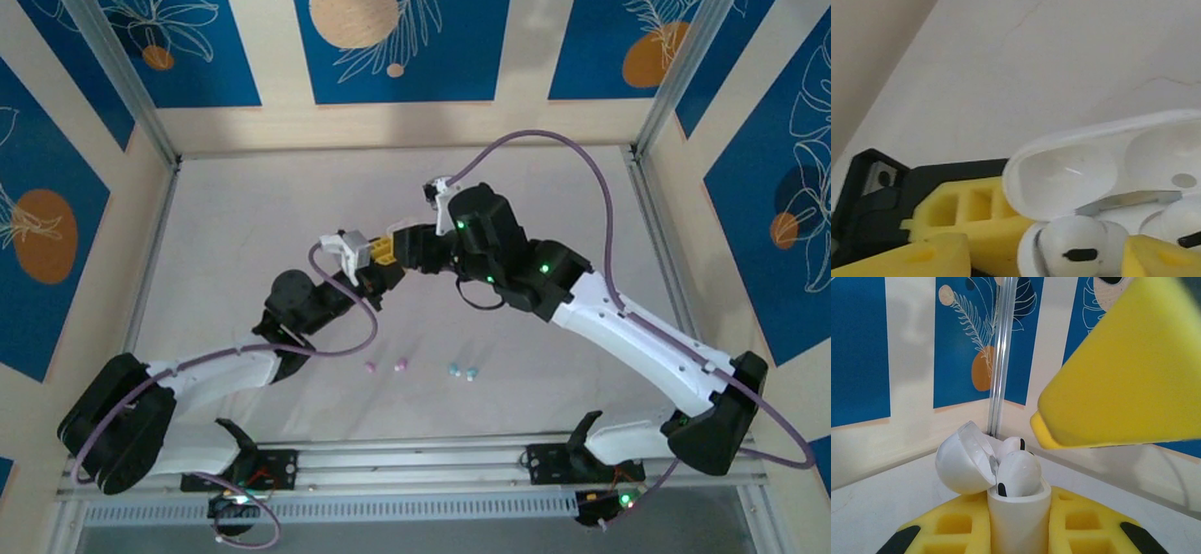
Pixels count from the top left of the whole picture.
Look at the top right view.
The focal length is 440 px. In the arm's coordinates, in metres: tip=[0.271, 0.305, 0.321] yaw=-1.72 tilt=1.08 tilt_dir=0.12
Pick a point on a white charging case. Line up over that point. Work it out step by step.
White charging case: pixel (1131, 154)
Going straight down, the gripper lands at: (1062, 262)
Gap right in the picture ≈ 0.019 m
Gap up in the picture ≈ 0.023 m
Picture right, in the arm's axes = (cos(yaw), sin(yaw)) = (cos(-1.72), sin(-1.72)) = (-0.149, -0.989)
Picture up, in the arm's axes = (-sin(yaw), cos(yaw)) = (0.989, -0.149)
Move = gap right * picture right + gap up * picture up = 0.019 * (-0.149, -0.989) + 0.023 * (0.989, -0.149) = (0.020, -0.022) m
Target = tip + move = (0.271, 0.305) + (0.020, -0.022) = (0.291, 0.283) m
Distance to move = sqrt(0.020^2 + (-0.022)^2) = 0.030 m
Already lined up (within 0.02 m)? 0.030 >= 0.02, so no
